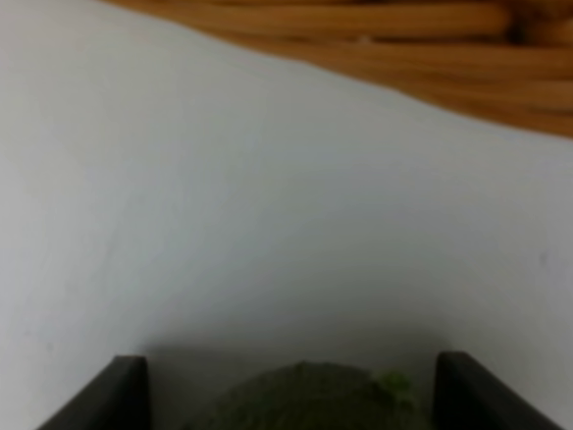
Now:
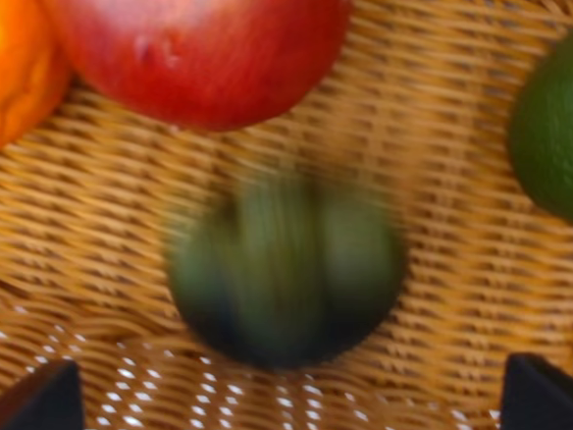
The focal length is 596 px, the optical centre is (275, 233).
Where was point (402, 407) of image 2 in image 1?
on the gripper
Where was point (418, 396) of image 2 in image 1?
on the gripper
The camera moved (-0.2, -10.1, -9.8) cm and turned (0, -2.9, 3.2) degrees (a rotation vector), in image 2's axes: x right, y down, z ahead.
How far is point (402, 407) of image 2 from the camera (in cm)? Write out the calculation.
Match in image 1: it moves with the camera, so can't triangulate
Estimated depth: about 9.8 cm
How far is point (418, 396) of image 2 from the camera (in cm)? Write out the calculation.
Match in image 1: it moves with the camera, so can't triangulate
Estimated depth: about 9.7 cm
